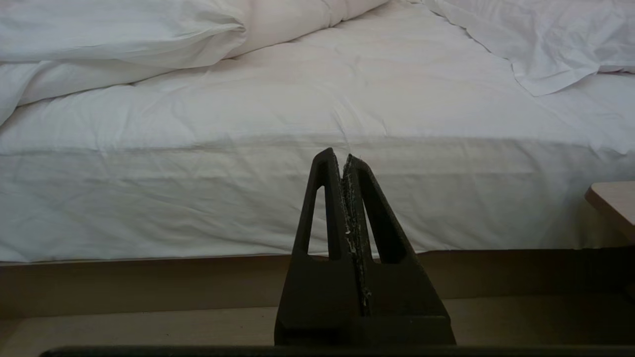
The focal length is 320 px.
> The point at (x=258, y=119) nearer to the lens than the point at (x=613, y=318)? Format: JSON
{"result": true}
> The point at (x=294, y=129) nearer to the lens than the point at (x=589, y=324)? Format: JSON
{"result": true}
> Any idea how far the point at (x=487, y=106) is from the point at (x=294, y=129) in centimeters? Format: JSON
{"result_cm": 29.4}
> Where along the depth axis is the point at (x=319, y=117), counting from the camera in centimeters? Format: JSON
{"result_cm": 47.0}
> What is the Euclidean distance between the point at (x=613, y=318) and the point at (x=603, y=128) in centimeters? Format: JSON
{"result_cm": 56.8}
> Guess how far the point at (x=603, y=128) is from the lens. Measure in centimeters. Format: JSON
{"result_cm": 46.1}
